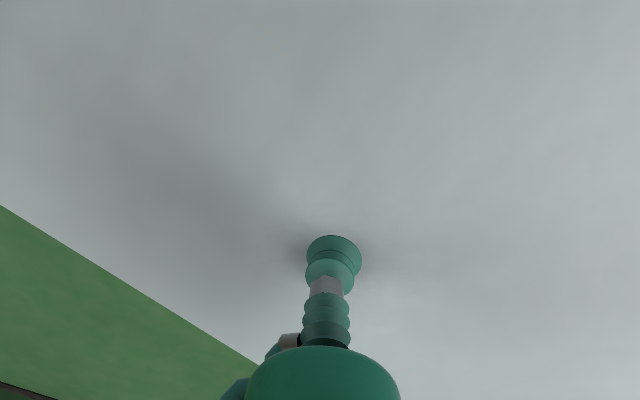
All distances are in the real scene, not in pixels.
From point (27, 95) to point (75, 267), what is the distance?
0.484 meters

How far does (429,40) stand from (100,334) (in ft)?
2.442

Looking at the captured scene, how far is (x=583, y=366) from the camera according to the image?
12.1 centimetres

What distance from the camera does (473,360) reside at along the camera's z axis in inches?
5.17

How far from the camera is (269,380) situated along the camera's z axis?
0.201 ft

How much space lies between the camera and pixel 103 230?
0.468 feet

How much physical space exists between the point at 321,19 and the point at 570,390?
190 mm

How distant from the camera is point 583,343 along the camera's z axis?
0.117 metres

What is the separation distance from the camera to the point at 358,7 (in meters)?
0.085

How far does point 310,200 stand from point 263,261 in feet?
0.133

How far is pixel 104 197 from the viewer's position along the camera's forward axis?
0.134 meters

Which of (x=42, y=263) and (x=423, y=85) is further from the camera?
(x=42, y=263)

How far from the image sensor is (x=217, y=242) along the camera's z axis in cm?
13.2

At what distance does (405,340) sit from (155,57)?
6.37 inches

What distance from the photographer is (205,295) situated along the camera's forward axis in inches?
5.80

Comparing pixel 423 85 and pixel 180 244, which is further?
pixel 180 244

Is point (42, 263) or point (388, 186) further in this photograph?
point (42, 263)

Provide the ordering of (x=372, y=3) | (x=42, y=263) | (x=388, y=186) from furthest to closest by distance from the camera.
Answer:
(x=42, y=263), (x=388, y=186), (x=372, y=3)

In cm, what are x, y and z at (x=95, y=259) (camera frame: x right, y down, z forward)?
(-12.3, 3.3, 15.2)

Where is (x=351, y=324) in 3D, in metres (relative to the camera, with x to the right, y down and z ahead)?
(0.016, 0.061, 0.136)

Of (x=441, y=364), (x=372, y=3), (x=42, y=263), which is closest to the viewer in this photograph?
(x=372, y=3)

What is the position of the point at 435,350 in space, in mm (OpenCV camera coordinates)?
(56, 72, 133)

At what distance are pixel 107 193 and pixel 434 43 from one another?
152 millimetres
